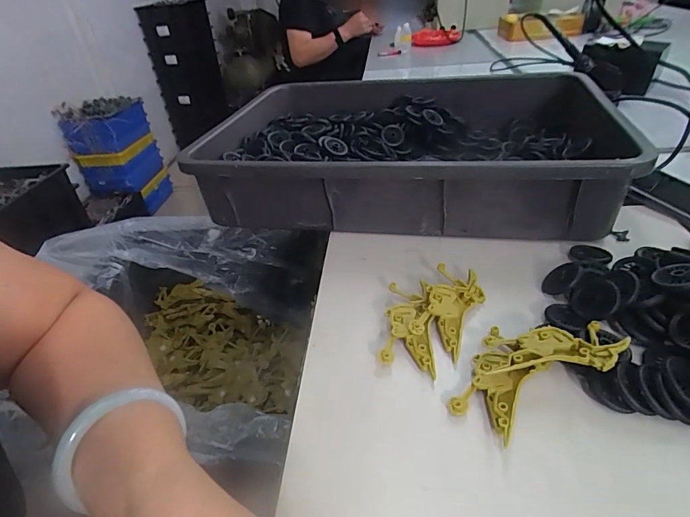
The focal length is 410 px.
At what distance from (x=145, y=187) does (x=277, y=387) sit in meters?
1.879

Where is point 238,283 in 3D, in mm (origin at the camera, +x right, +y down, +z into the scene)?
(-201, 46, 777)

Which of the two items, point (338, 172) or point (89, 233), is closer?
point (338, 172)

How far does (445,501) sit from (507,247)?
0.932ft

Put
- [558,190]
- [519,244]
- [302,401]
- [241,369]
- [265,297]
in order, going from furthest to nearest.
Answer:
[265,297] > [241,369] > [519,244] > [558,190] > [302,401]

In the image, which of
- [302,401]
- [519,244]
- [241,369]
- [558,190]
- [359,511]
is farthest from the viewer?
[241,369]

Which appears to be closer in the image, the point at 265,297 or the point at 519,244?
the point at 519,244

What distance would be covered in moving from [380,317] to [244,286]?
17.85 inches

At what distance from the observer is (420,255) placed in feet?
1.540

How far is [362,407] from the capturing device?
312mm

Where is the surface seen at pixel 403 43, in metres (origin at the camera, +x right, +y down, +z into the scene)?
(0.201, -0.744, 1.426)

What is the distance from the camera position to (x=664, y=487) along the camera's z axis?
25.0cm

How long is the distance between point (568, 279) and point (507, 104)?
0.391 meters

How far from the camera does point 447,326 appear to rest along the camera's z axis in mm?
354

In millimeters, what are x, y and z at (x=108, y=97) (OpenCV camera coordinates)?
(-1193, -810, 2079)

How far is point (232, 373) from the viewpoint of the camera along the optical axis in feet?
2.263

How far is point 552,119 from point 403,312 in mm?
451

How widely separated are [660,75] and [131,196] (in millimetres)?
2171

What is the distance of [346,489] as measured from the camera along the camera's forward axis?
0.263 m

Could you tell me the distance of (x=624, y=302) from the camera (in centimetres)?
33.5

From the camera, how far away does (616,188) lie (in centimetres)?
39.0

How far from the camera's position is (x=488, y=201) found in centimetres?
42.4

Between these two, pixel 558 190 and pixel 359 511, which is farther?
pixel 558 190
